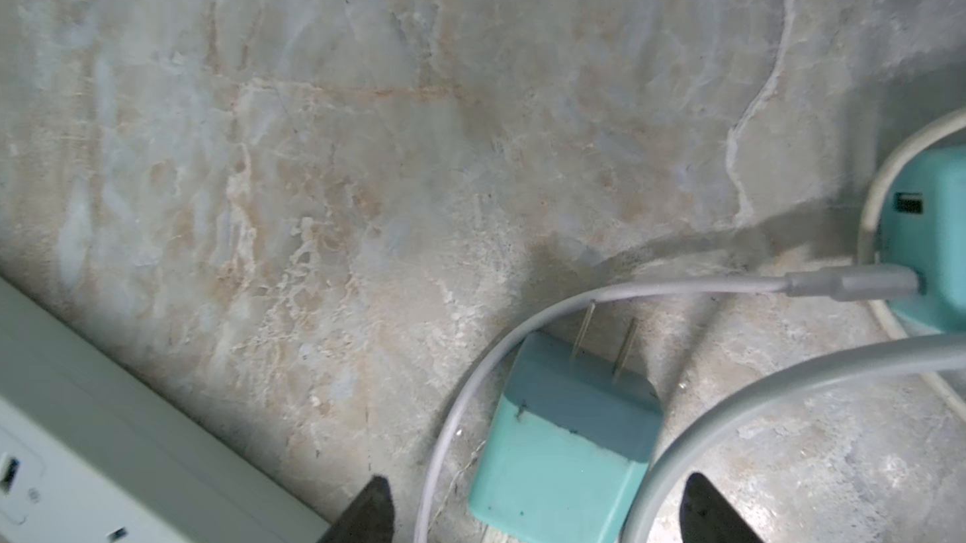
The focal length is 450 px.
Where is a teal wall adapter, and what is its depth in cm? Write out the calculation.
Position in the image: (575, 425)
Opposite edges: (498, 406), (648, 462)
Size in the image = sqrt((648 - 498)^2 + (462 - 406)^2) = 160 px
Actual size ≈ 4.2 cm
Depth = focal length * actual size / size in the image = 450 * 4.2 / 160 = 11.8 cm
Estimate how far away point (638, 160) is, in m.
0.133
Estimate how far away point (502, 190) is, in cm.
14.0
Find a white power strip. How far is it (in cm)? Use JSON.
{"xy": [86, 469], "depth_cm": 13.7}
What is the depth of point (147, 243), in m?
0.157
